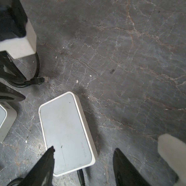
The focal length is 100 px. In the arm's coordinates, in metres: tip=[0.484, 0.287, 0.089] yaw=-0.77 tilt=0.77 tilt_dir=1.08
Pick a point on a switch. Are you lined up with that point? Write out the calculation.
Switch: pixel (67, 133)
Where the gripper would land if lowered straight down: (94, 141)
Gap right in the picture ≈ -0.039 m
Gap up in the picture ≈ 0.011 m
Picture right, in the arm's axes = (cos(yaw), sin(yaw)) = (cos(-0.77), sin(-0.77)) = (0.718, -0.696)
Picture up, in the arm's axes = (-sin(yaw), cos(yaw)) = (0.696, 0.718)
Move = gap right * picture right + gap up * picture up = -0.039 * (0.718, -0.696) + 0.011 * (0.696, 0.718) = (-0.020, 0.035) m
Target = tip + move = (0.484, 0.287) + (-0.020, 0.035) = (0.464, 0.322) m
Length of the move = sqrt((-0.020)^2 + 0.035^2) = 0.040 m
Lined up (within 0.02 m)? 0.040 >= 0.02, so no
